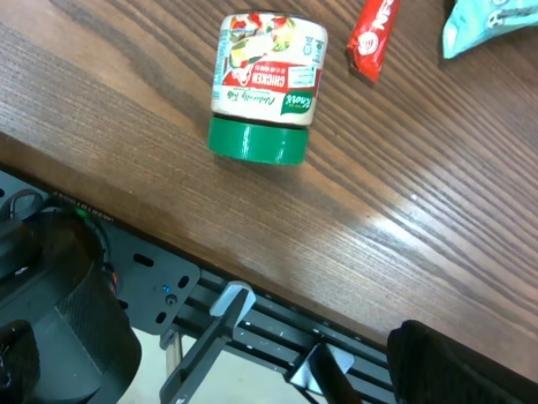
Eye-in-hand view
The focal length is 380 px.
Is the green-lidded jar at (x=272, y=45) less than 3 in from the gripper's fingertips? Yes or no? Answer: No.
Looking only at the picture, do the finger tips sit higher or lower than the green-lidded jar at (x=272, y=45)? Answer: Lower.
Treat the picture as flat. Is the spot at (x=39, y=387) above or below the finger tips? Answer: Below.
